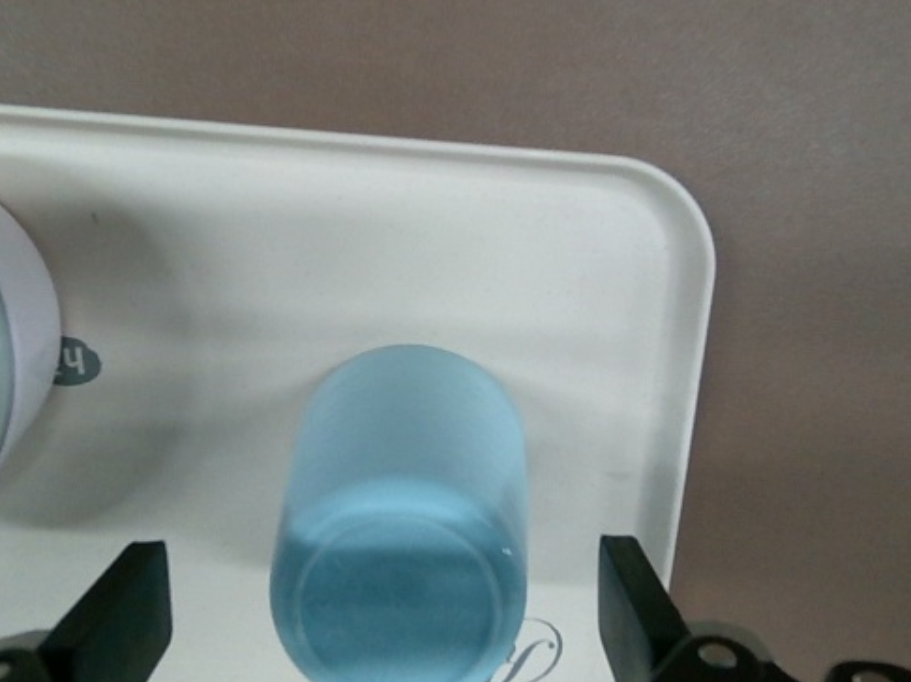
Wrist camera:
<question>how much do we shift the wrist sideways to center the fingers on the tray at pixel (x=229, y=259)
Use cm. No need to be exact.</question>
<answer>left by 5</answer>
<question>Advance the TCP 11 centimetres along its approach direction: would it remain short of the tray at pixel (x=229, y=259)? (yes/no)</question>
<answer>no</answer>
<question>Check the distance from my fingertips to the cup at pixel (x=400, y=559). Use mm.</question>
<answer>22</answer>
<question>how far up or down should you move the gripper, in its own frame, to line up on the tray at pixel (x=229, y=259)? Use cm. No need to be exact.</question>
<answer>up by 6</answer>
